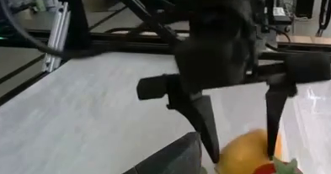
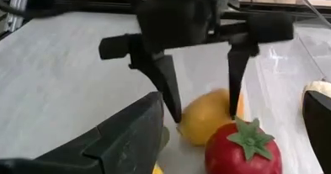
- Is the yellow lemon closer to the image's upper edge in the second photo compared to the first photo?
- Yes
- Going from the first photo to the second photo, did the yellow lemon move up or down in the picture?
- Up
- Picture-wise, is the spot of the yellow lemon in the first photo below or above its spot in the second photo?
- Below
